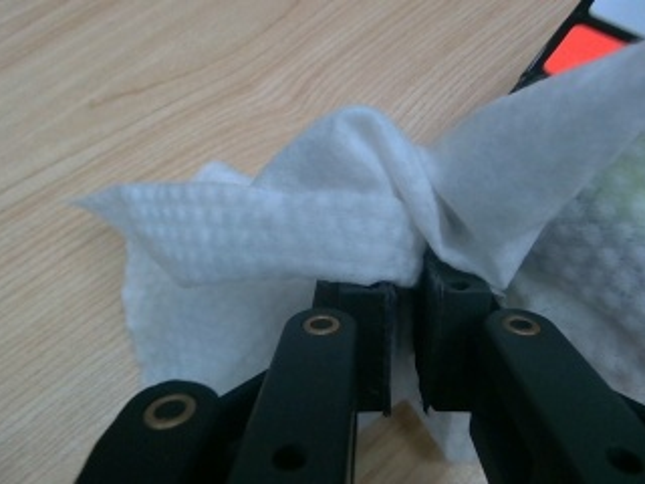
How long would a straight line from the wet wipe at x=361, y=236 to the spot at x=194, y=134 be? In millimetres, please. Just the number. 100
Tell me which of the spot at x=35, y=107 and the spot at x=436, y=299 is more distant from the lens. spot at x=35, y=107
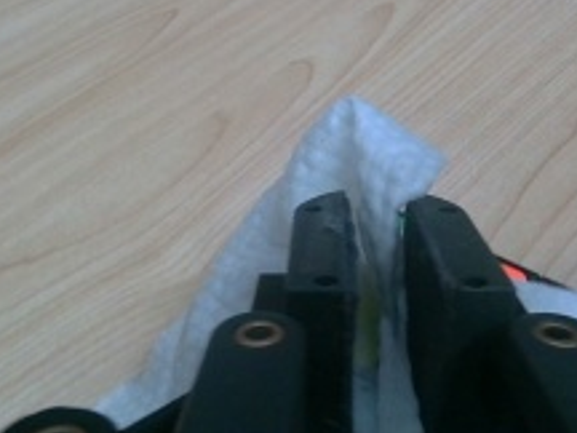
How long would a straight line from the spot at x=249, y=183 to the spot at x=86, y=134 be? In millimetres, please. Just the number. 64
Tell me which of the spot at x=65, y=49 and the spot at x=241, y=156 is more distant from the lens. spot at x=65, y=49
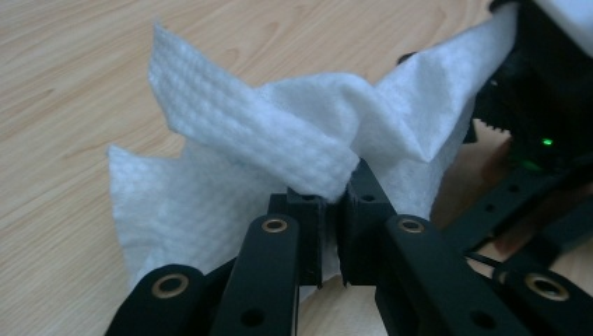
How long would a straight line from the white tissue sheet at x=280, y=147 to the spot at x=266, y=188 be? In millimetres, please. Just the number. 25
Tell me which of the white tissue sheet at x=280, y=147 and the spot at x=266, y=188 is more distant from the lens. spot at x=266, y=188
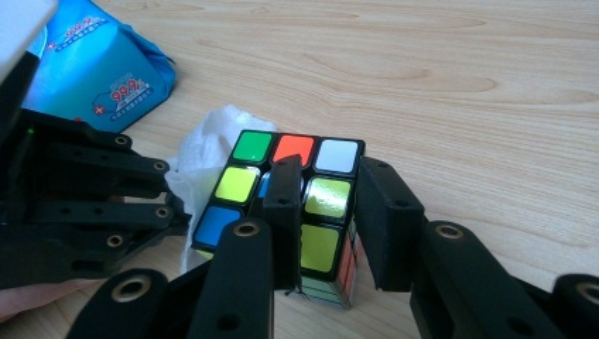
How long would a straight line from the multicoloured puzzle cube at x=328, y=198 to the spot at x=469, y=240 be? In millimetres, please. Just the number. 39
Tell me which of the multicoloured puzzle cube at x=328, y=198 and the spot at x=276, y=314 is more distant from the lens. spot at x=276, y=314
